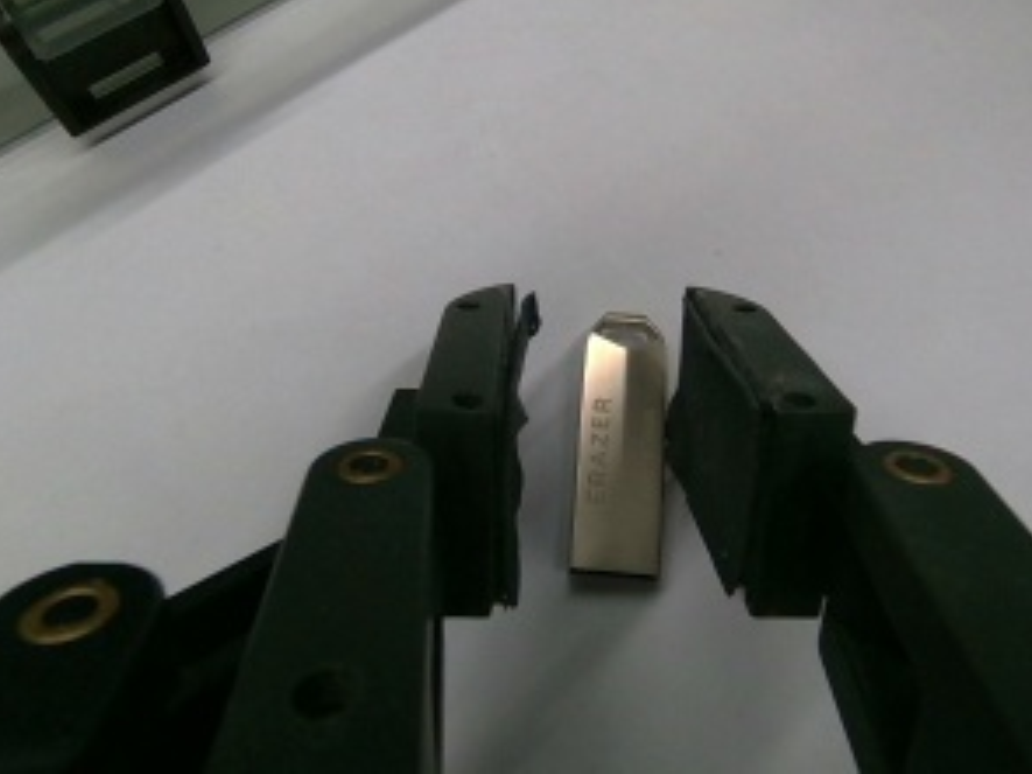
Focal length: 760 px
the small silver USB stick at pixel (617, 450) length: 39 mm
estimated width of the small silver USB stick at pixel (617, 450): 12 mm
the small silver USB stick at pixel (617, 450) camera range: 107 mm
